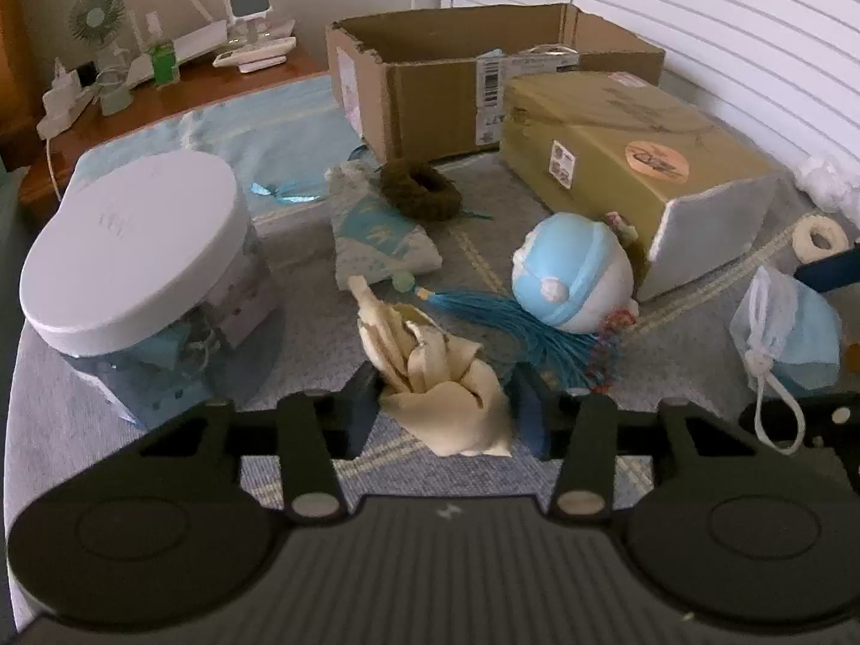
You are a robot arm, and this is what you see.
**Question:** Drawing a vertical divider line midway between the blue-and-white plush and the white-lidded jar, which side of it is the blue-and-white plush on, left or right?
**Answer:** Right.

**Question:** Subtracting the camera distance of the brown scrunchie from that of the white-lidded jar, is the result negative or positive?
**Answer:** Negative.

**Question:** If the white-lidded jar tows the blue-and-white plush behind it, which way is the pair heading in the image, left or right?
**Answer:** Left.

